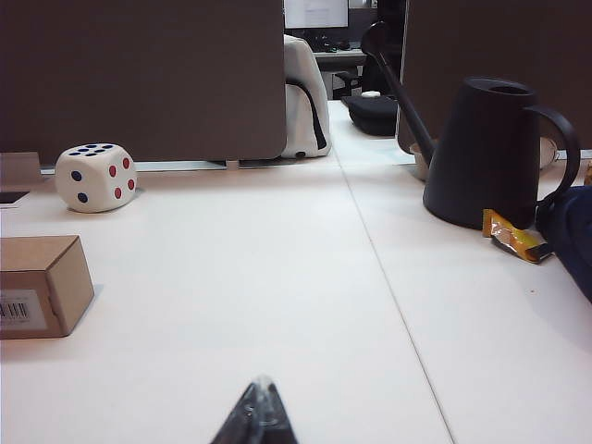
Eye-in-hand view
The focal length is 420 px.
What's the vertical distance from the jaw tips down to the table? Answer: 17.0 cm
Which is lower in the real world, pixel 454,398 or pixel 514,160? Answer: Pixel 454,398
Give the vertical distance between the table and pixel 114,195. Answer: 2.2 cm
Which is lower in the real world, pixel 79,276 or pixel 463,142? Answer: Pixel 79,276
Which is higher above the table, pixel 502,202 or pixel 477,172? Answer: Pixel 477,172
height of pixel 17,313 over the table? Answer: 2.7 cm
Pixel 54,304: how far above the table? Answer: 3.5 cm
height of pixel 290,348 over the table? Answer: 0.0 cm
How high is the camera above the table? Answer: 24.5 cm
